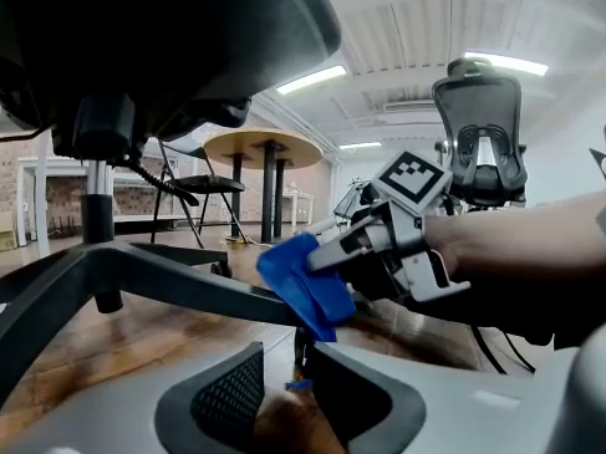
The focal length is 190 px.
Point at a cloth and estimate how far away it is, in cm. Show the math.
Position in the image: (305, 284)
Opposite edges: (279, 243), (334, 326)
Apparent size = sqrt((334 - 279)^2 + (326 - 243)^2) = 100 px
Real size: about 12.2 cm
Depth = focal length * real size / apparent size = 190 * 12.2 / 100 = 23.2 cm
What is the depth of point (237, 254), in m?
0.959
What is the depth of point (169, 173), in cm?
88.3
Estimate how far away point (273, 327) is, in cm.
34.0
